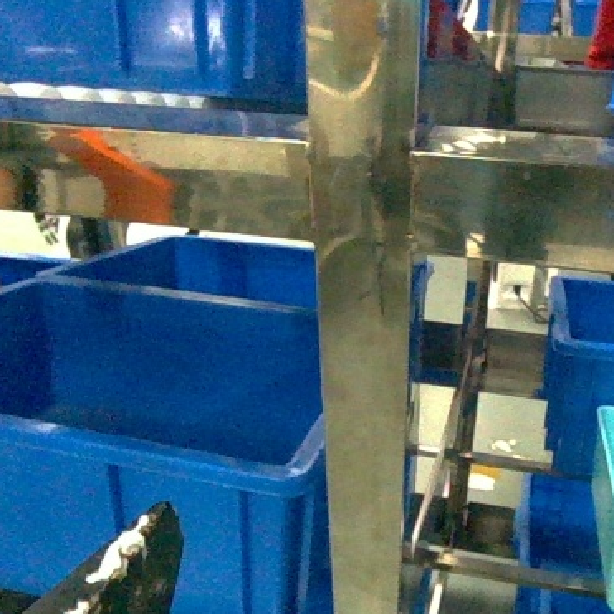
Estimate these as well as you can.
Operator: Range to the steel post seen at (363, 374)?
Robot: It's about 28.7 centimeters away.
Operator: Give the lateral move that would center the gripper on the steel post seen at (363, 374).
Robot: Just about 2.3 centimeters left.
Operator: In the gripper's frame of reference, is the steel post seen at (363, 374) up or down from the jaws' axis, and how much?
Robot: It's 7.8 centimeters down.
